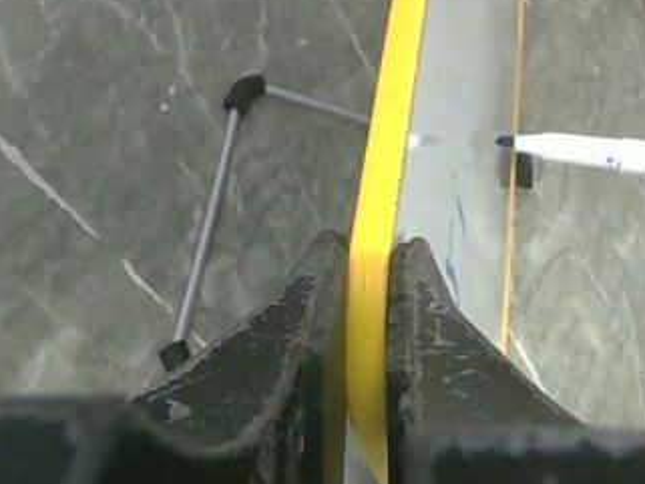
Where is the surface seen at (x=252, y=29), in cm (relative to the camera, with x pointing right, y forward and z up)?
(-3.6, 45.4, 11.3)

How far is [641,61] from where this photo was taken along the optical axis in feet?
1.958

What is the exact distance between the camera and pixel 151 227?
387 millimetres

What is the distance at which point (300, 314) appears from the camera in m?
0.105

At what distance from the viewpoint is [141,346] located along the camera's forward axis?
1.201 feet

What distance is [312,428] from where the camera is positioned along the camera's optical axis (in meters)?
0.072

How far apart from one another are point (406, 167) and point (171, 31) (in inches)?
12.32

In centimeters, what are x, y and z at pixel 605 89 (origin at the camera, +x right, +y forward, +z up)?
(19.3, 56.6, 10.4)

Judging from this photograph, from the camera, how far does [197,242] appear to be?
393 mm

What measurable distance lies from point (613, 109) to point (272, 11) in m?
0.245

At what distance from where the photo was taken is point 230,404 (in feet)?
0.261

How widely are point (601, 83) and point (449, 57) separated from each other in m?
0.408

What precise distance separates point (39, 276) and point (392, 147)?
0.251 m

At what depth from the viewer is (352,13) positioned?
489 millimetres

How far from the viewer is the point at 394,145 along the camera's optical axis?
0.466 feet

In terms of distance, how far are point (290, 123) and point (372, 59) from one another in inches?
2.97

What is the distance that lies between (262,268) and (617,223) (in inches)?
9.44

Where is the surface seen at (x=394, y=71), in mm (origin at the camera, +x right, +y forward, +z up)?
(13, 149, 30)
